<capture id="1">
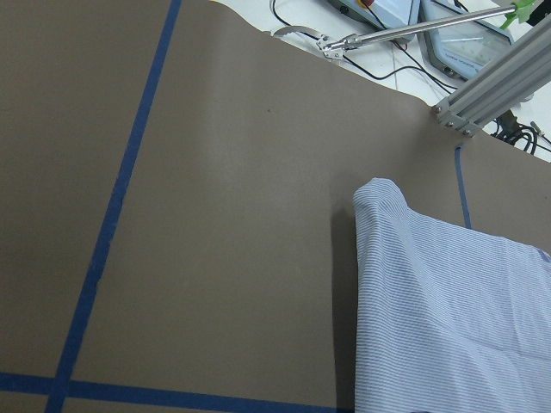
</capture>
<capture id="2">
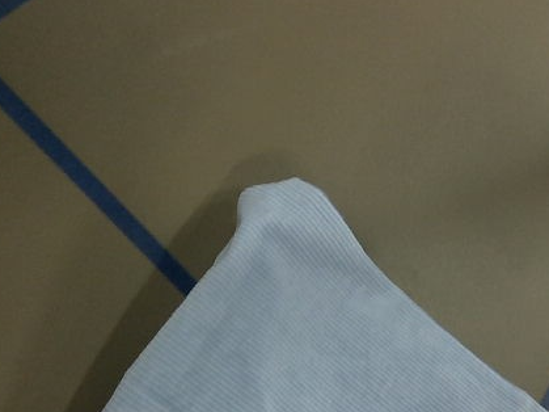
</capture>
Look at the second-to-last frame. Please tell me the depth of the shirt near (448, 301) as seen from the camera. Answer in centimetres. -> 41.8 cm.
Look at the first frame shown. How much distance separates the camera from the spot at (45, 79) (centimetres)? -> 33.2 cm.
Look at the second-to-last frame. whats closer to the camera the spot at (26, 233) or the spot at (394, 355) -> The spot at (26, 233).
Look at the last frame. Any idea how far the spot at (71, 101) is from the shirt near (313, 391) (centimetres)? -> 19.3 cm.
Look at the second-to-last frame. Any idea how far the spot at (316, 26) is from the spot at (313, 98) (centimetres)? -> 31.9 cm.
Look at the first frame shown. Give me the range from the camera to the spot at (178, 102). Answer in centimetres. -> 38.1 cm.
